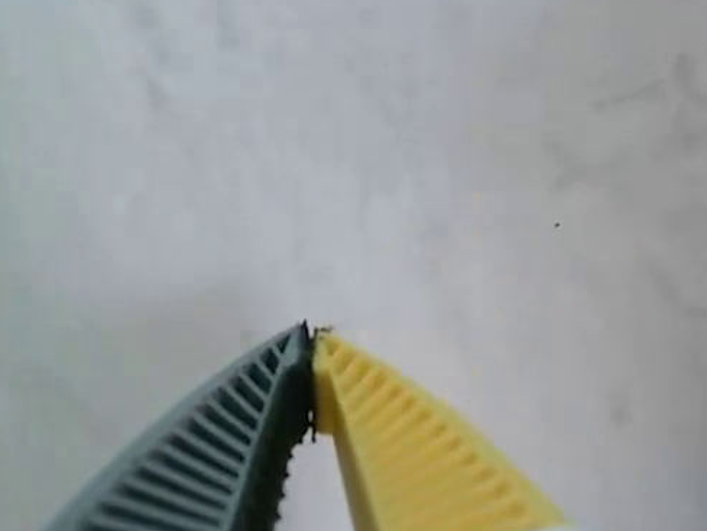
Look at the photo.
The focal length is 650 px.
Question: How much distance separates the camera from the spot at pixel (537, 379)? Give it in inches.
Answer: 6.1

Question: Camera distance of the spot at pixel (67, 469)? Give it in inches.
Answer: 6.4

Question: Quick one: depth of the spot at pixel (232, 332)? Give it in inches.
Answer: 6.6

